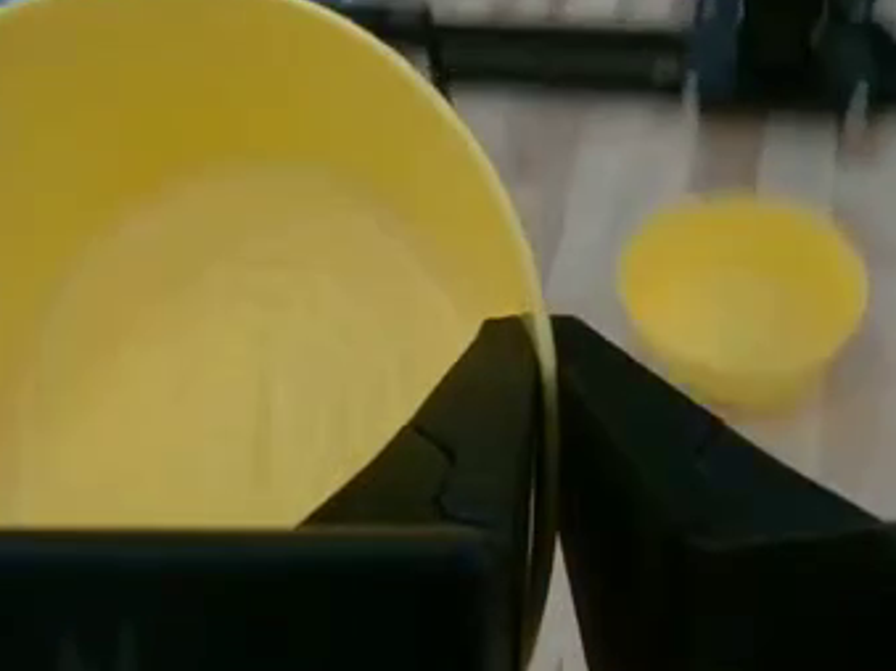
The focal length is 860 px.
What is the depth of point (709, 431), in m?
0.074
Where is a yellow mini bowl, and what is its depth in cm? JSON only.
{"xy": [741, 273], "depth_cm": 47.2}
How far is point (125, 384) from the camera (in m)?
0.148
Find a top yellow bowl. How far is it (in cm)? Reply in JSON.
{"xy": [136, 257], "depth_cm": 15.2}
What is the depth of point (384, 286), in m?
0.141
